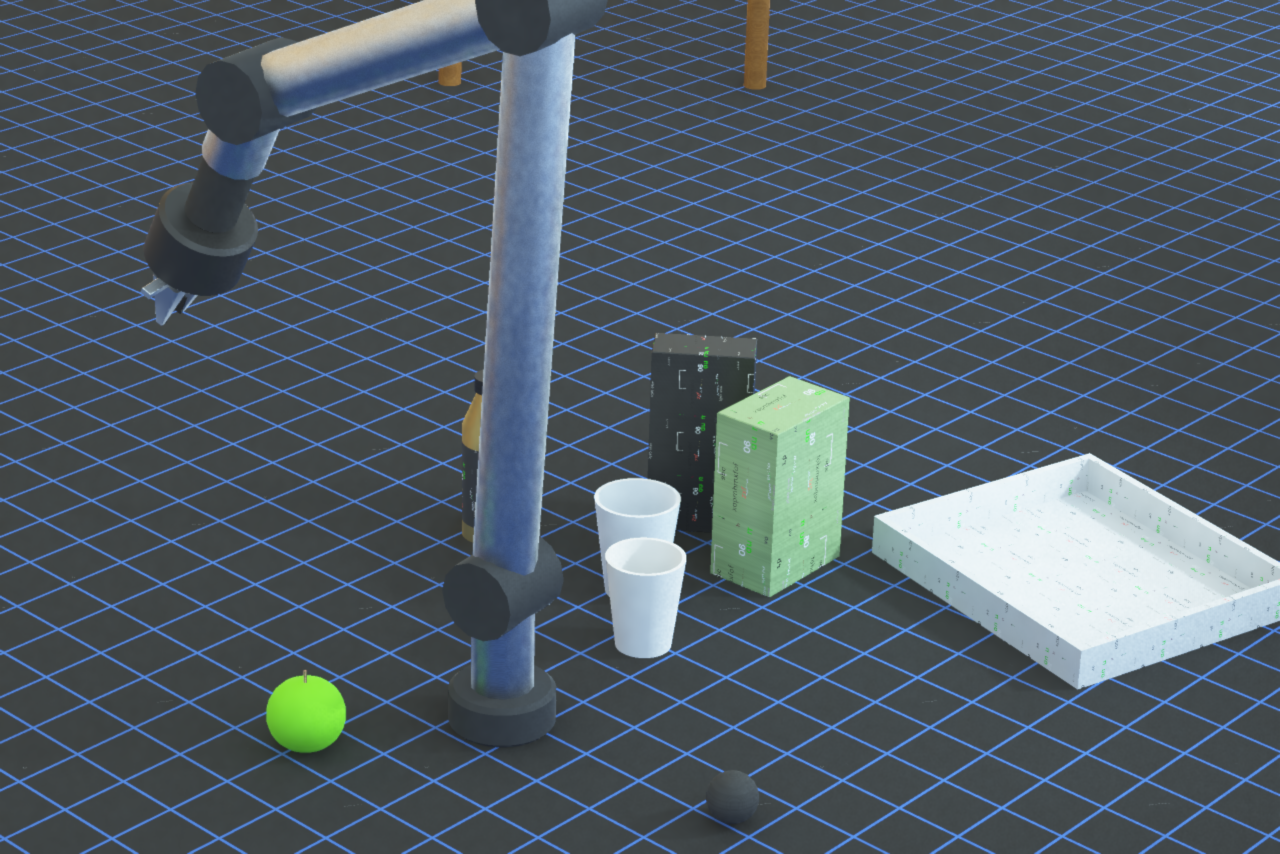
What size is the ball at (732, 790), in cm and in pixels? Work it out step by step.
Actual size ≈ 3.9 cm
Edge pixels: (732, 770), (732, 823)
Size in pixels = 823 − 770 = 53 px
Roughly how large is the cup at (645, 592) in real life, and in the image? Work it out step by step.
Actual size ≈ 9.9 cm
Edge pixels: (645, 538), (645, 657)
Size in pixels = 657 − 538 = 119 px
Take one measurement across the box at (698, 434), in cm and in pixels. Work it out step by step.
Actual size ≈ 17.9 cm
Edge pixels: (693, 531), (705, 336)
Size in pixels = √((705 − 693)² + (531 − 336)²) = 195 px
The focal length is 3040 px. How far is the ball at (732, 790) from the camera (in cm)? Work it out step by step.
Distance = focal length × actual size / size in pixels = 3040 × 3.9 / 53 = 223.7 cm
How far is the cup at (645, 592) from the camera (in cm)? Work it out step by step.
Distance = focal length × actual size / size in pixels = 3040 × 9.9 / 119 = 252.9 cm
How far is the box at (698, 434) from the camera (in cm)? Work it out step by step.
Distance = focal length × actual size / size in pixels = 3040 × 17.9 / 195 = 279.1 cm
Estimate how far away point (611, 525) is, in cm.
254.1
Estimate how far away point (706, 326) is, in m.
3.111
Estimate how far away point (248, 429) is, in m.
2.863
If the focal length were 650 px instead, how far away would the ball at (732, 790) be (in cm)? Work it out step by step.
Distance = focal length × actual size / size in pixels = 650 × 3.9 / 53 = 47.8 cm
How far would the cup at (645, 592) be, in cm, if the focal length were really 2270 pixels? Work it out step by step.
Distance = focal length × actual size / size in pixels = 2270 × 9.9 / 119 = 188.8 cm
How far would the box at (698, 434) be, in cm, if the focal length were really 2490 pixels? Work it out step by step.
Distance = focal length × actual size / size in pixels = 2490 × 17.9 / 195 = 228.6 cm
